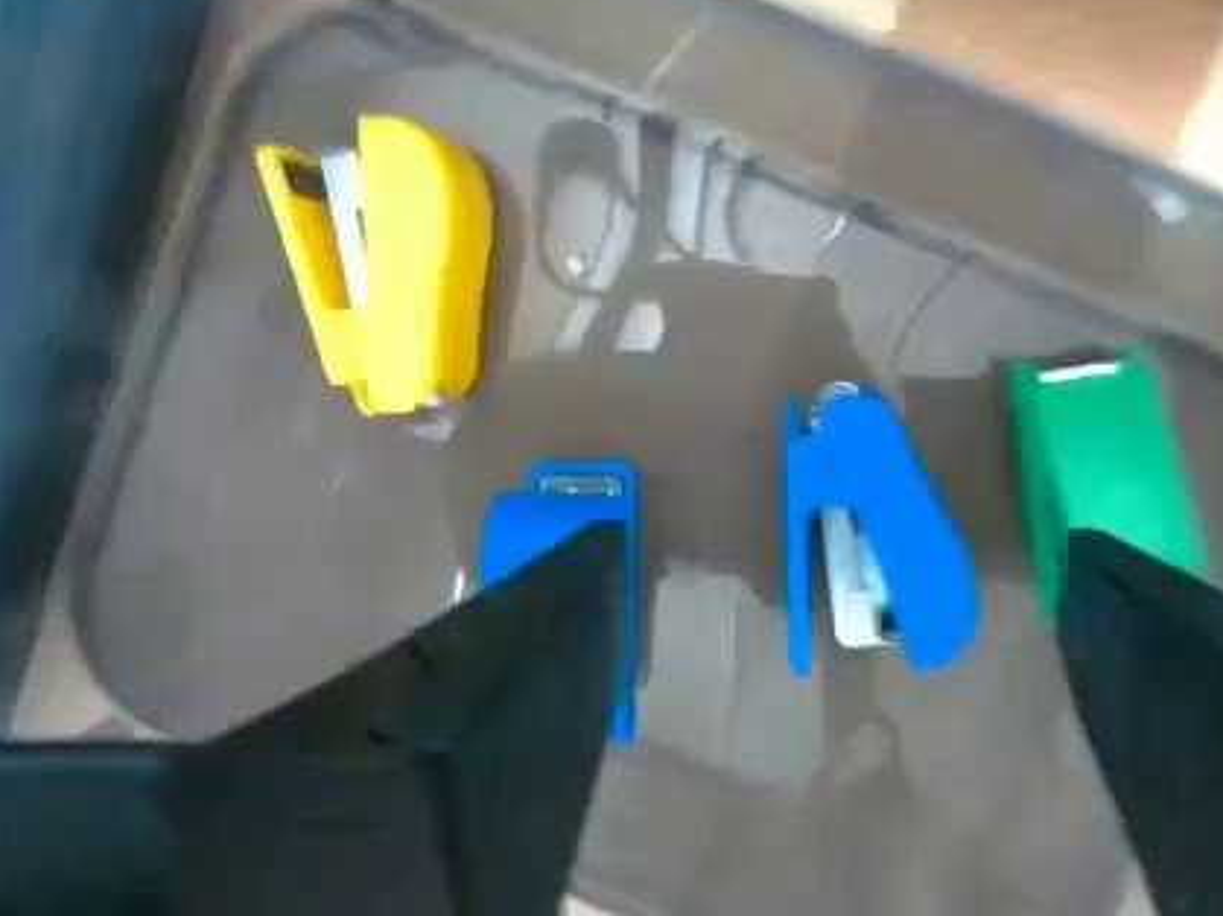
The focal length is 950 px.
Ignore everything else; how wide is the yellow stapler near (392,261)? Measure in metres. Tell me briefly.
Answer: Roughly 0.026 metres.
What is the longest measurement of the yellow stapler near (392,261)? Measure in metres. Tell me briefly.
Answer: Roughly 0.038 metres.
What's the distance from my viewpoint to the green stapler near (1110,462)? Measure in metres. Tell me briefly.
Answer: About 0.122 metres from the camera.
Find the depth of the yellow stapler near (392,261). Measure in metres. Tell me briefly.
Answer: Approximately 0.118 metres.
